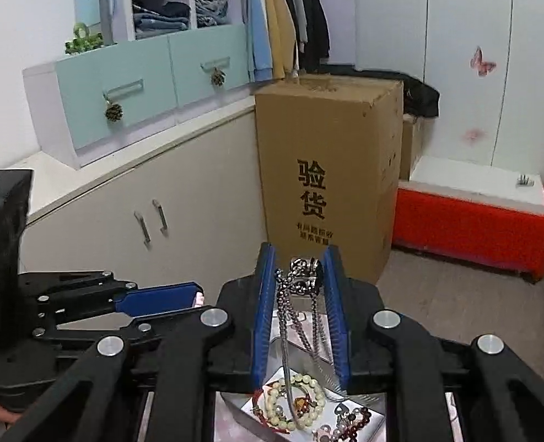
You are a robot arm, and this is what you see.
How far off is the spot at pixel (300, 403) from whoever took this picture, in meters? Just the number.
0.336
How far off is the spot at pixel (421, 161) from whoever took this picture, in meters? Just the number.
1.501
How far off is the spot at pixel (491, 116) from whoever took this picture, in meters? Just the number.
1.272
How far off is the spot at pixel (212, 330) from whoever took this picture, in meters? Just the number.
0.078
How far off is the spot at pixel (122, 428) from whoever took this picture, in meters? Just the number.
0.057
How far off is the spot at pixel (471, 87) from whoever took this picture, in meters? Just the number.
1.262
